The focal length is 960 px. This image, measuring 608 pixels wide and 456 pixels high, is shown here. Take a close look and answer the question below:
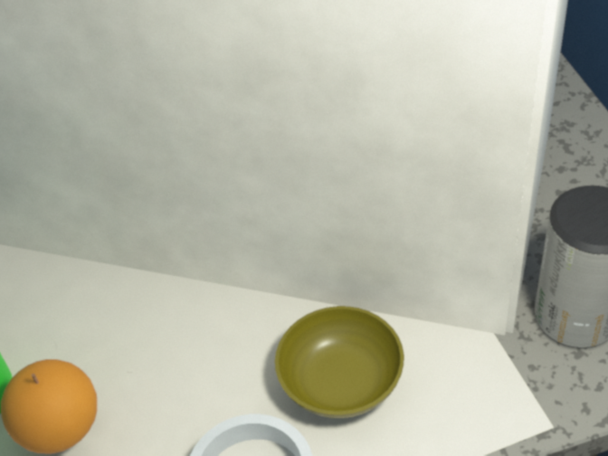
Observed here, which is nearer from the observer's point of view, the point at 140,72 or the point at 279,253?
the point at 140,72

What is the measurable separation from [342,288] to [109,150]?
214 mm

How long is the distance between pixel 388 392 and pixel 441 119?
213 mm

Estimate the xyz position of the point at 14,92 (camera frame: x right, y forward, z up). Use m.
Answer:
(-0.214, 0.713, 0.100)

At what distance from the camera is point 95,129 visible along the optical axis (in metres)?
0.718

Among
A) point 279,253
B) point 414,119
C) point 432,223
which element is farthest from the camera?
point 279,253

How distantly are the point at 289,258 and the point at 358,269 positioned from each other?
0.189 feet

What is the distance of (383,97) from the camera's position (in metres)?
0.614

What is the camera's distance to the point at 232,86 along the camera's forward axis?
64.5cm

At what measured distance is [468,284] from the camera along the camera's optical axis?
0.730 meters

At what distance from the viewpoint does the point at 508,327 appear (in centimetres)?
76.2

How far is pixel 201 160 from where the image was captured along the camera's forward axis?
2.331 feet

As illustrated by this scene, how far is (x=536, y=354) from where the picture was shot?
0.751 meters

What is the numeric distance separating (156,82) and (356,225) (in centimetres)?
18.0

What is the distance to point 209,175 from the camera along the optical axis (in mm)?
720

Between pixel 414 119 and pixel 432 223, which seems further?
pixel 432 223

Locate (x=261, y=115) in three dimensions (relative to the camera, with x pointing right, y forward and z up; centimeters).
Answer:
(-2.9, 65.7, 7.7)
